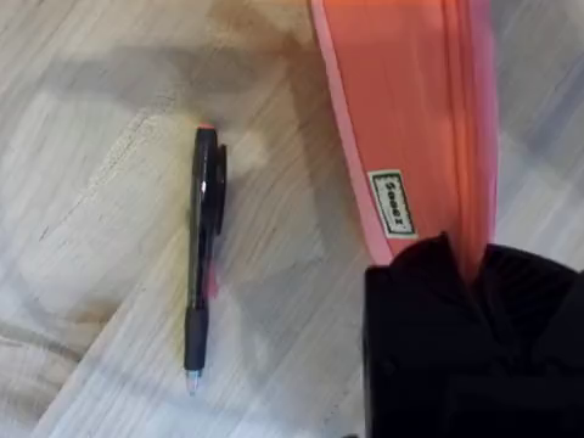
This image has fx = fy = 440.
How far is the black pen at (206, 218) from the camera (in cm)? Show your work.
True size ≈ 13.3 cm
Edge pixels: (199, 378), (211, 127)
Size in pixels = √((211 - 199)² + (378 - 127)²) = 251 px
Distance = focal length × true size / size in pixels = 440 × 13.3 / 251 = 23.3 cm
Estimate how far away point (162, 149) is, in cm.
22.5
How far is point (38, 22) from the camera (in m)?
0.202
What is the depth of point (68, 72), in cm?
20.8
